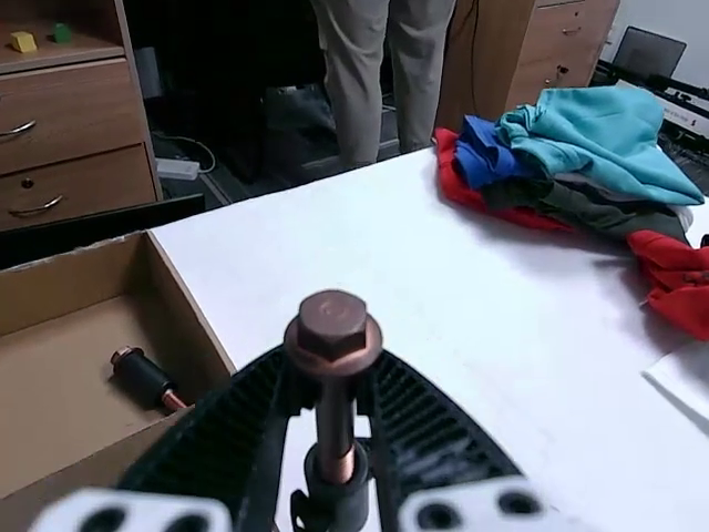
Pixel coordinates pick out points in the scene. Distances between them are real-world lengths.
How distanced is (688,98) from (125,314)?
240.7 cm

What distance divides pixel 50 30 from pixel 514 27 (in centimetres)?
136.8

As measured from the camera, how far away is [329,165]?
77.70 inches

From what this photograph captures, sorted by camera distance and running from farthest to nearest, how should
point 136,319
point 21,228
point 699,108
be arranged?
point 699,108, point 21,228, point 136,319

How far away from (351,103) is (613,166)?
988 mm

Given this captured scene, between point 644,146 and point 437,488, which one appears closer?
point 437,488

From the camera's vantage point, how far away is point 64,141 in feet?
3.393

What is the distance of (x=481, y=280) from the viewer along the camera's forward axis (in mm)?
426

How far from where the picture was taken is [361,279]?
421 millimetres

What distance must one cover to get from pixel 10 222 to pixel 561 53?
1813mm

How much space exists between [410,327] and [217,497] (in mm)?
311

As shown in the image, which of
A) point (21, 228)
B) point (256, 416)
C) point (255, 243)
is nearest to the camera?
point (256, 416)

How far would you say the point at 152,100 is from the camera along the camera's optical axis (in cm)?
190.1

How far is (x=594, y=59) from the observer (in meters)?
1.987

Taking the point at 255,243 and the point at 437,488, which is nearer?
the point at 437,488

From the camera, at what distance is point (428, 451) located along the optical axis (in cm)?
9.0

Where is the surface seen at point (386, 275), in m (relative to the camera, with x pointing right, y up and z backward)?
(0.027, -0.008, -0.425)

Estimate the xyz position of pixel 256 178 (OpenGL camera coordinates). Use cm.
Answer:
(-36.0, 32.0, -183.4)

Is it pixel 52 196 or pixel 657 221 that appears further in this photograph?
pixel 52 196

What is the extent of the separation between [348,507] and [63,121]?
109.5 cm

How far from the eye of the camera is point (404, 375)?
4.52 inches

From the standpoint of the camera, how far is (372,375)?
11.6cm

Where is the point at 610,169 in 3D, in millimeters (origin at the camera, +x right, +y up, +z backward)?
(209, 79, -410)
